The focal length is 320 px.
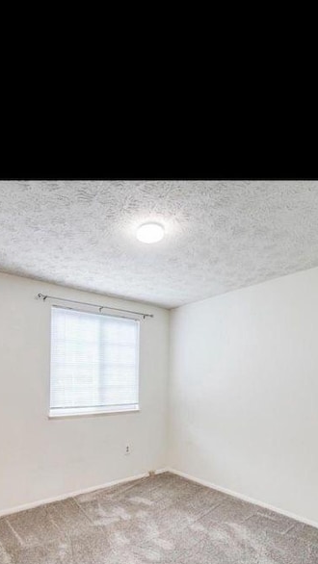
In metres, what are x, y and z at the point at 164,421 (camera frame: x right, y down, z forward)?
(0.08, 1.78, 3.86)

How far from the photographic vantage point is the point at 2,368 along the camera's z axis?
2670 millimetres

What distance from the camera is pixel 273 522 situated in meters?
2.37

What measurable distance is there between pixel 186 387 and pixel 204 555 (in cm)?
209

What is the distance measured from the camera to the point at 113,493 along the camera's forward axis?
9.27ft

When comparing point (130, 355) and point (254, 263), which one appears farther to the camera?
point (130, 355)

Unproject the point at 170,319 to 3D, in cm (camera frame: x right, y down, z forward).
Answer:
(13, 52, 421)

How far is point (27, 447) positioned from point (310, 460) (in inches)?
100

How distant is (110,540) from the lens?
1.91 metres

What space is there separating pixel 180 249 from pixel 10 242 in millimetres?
1237

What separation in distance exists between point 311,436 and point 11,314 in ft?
9.39

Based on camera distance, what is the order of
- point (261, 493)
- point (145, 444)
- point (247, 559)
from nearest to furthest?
point (247, 559) < point (261, 493) < point (145, 444)

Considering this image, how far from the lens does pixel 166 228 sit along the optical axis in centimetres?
232

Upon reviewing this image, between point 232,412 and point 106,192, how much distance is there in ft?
8.20

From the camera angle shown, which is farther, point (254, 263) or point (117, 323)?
point (117, 323)

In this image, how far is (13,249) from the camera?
2533 mm

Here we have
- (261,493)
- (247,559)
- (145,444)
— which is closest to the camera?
(247,559)

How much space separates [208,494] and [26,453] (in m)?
1.91

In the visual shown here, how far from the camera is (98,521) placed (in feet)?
7.24

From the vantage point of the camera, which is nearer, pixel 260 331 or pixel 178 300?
pixel 260 331

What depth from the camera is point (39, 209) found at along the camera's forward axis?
6.72 ft

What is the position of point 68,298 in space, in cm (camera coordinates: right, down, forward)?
(-92, 20, 332)

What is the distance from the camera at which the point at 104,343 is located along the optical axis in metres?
3.55
